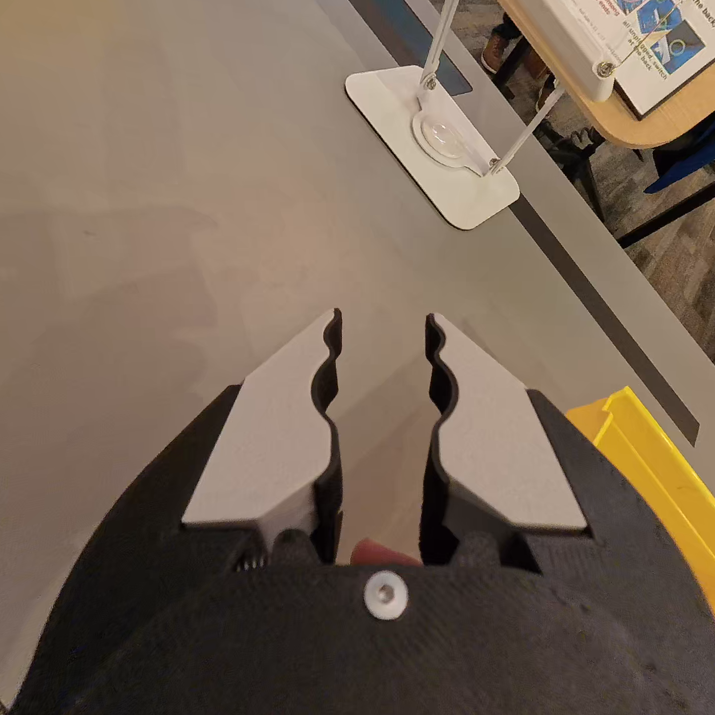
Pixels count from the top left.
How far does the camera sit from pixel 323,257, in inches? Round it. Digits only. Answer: 13
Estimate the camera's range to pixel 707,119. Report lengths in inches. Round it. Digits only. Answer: 52
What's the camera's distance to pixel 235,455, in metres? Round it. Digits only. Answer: 0.08
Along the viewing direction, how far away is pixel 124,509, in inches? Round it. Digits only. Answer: 3
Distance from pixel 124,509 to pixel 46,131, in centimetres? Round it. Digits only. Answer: 32
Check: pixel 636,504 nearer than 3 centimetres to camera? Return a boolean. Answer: false
